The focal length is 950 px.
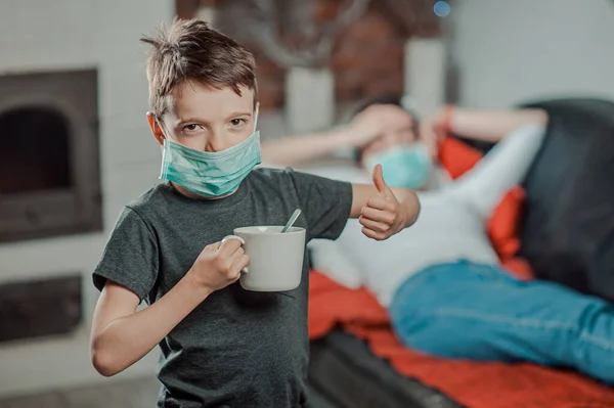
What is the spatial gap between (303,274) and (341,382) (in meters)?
1.04

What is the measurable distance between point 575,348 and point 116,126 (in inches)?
64.0

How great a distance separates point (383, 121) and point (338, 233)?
141 centimetres

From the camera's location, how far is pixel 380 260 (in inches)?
93.7

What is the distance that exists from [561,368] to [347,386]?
47 centimetres

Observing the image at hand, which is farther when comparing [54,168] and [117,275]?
[54,168]

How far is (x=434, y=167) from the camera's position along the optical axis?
282 centimetres

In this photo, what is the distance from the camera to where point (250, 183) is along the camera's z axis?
114 cm

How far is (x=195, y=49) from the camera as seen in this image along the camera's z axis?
102cm

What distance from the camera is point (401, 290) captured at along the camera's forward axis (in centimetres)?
223

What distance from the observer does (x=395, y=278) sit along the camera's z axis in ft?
7.59

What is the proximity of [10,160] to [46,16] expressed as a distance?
47 centimetres

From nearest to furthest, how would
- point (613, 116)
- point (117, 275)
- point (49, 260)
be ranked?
point (117, 275) → point (613, 116) → point (49, 260)

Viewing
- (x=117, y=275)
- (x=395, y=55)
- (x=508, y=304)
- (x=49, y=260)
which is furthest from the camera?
(x=395, y=55)

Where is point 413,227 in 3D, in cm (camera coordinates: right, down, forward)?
(27, 6, 243)

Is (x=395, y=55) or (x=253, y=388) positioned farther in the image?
(x=395, y=55)

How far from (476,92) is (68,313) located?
5.75ft

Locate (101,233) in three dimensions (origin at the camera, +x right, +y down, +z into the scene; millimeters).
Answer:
(-657, 95, 3029)

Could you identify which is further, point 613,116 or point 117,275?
point 613,116

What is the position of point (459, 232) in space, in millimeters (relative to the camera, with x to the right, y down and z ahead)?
(398, 74, 2461)

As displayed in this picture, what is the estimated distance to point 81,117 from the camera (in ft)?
9.66

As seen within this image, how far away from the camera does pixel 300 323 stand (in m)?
1.14

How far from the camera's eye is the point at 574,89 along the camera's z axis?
122 inches
